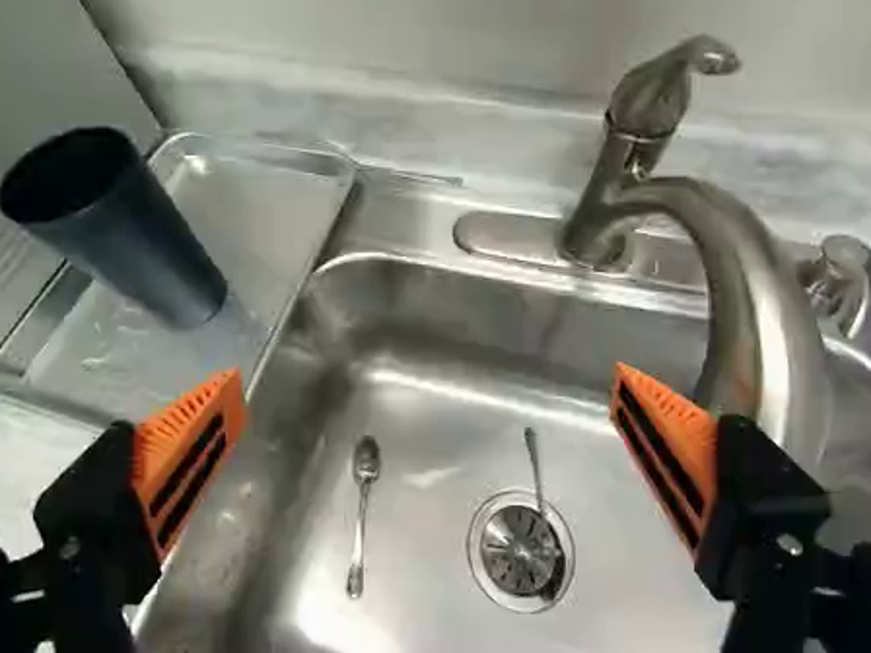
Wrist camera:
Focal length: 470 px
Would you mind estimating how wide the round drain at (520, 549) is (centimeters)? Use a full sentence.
For the round drain at (520, 549), the width is 11.2 centimeters.
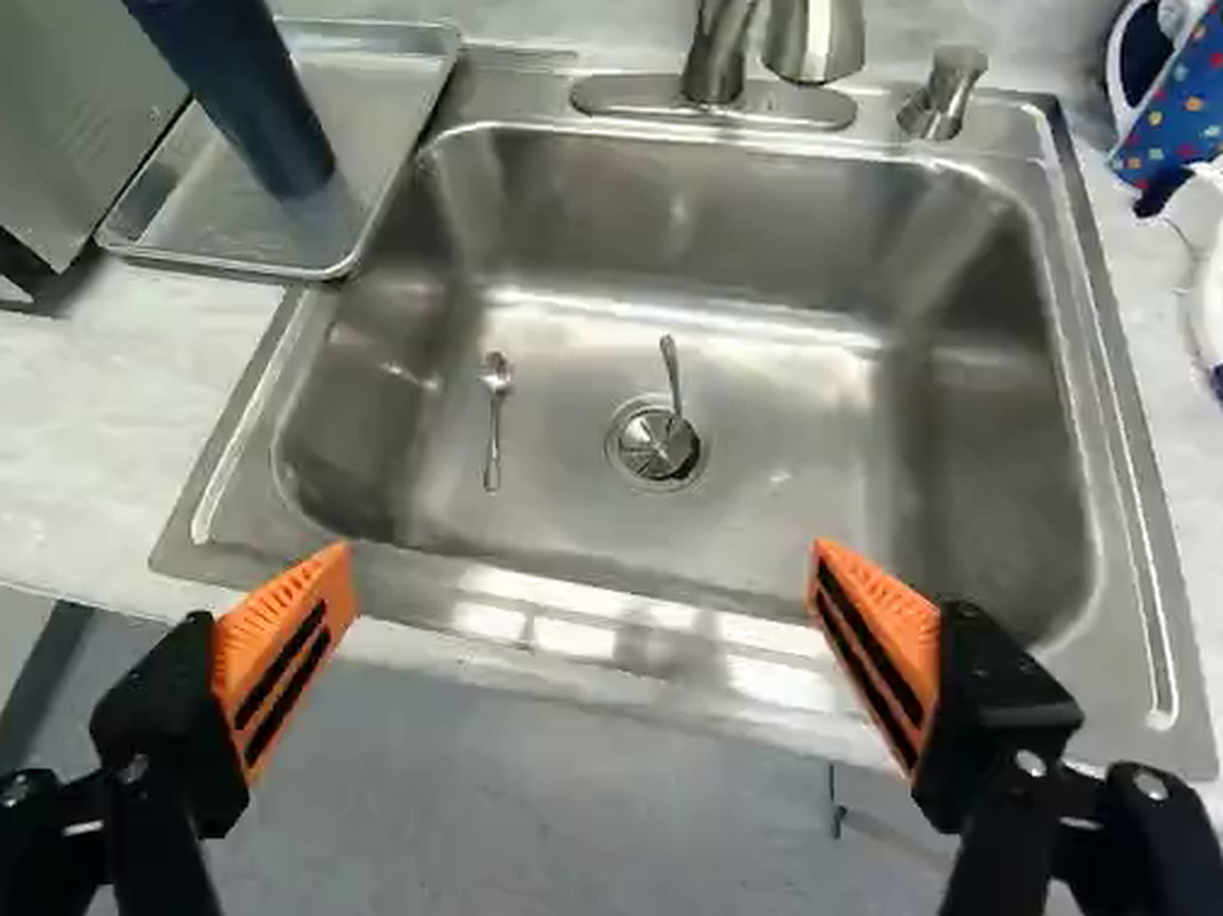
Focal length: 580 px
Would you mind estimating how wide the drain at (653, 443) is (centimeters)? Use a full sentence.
For the drain at (653, 443), the width is 11.0 centimeters.
